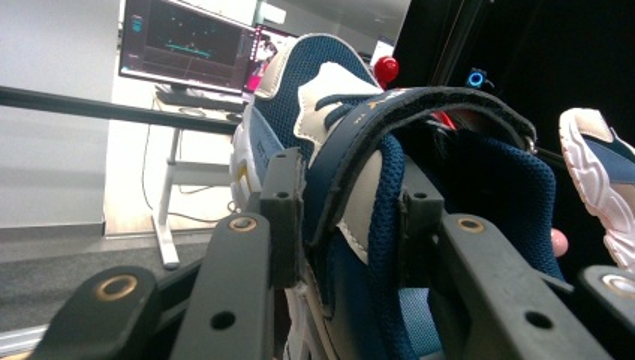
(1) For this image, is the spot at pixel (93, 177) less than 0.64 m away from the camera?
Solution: no
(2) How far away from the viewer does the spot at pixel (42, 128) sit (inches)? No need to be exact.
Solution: 50 in
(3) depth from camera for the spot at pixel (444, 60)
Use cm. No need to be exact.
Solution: 141 cm
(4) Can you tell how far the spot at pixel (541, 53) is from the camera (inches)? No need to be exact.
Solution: 51 in
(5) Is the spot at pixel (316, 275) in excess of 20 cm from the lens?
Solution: no
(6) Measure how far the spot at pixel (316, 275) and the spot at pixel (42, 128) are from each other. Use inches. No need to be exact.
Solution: 63 in
